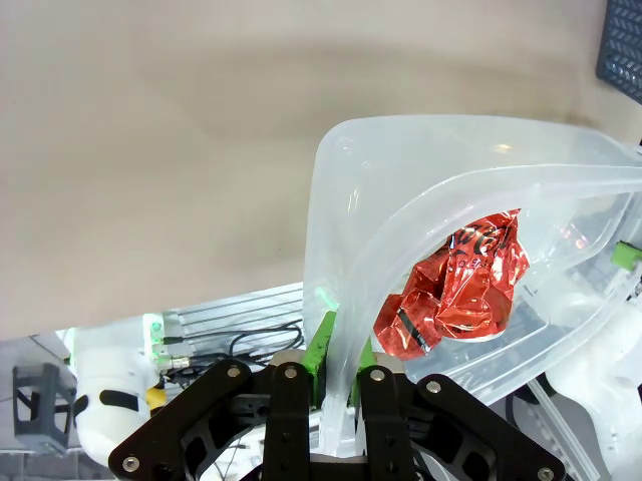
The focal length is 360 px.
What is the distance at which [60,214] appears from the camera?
0.896 feet

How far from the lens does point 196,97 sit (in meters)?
0.260

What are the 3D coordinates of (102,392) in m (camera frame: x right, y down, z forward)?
(-0.294, 0.197, 0.399)

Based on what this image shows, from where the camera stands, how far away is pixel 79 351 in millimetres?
454

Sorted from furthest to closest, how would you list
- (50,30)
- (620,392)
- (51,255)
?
(620,392) → (51,255) → (50,30)

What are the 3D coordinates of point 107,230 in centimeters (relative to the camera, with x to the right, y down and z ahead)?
(-20.2, -1.4, 30.3)

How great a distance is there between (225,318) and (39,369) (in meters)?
1.711

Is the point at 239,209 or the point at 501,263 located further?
the point at 239,209

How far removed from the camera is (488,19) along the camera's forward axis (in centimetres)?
28.6

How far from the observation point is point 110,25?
0.198 m

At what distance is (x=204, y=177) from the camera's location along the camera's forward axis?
307mm

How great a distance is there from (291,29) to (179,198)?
176mm

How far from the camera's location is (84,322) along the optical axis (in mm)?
358

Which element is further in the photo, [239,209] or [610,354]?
[610,354]

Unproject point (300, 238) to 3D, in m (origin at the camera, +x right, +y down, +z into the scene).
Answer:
(-0.023, -0.007, 0.392)

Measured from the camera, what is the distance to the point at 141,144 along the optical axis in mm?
267

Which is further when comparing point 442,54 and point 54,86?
point 442,54

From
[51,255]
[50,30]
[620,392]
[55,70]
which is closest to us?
[50,30]

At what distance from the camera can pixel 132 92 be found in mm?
238

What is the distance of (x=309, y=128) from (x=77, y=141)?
0.202 meters

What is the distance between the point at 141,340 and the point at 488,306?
19.63 inches

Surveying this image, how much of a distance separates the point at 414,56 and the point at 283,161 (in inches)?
6.19

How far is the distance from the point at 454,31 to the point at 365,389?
0.328 meters
